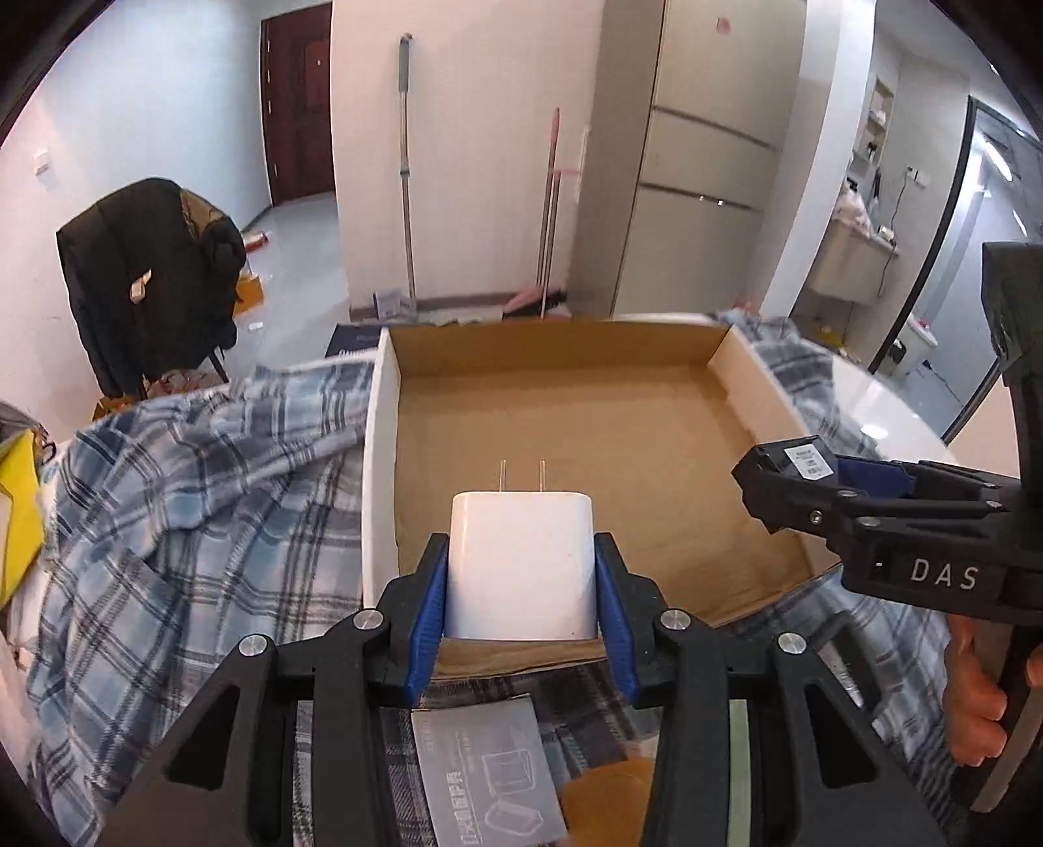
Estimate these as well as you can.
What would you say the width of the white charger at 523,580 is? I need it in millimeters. About 38 millimeters, judging by the image.
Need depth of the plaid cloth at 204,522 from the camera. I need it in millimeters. Its depth is about 172 millimeters.
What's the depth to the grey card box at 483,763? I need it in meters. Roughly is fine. The grey card box at 483,763 sits about 0.11 meters away.
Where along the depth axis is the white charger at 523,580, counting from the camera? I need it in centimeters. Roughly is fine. I'd estimate 10 centimeters.
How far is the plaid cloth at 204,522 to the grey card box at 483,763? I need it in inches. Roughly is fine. 8 inches
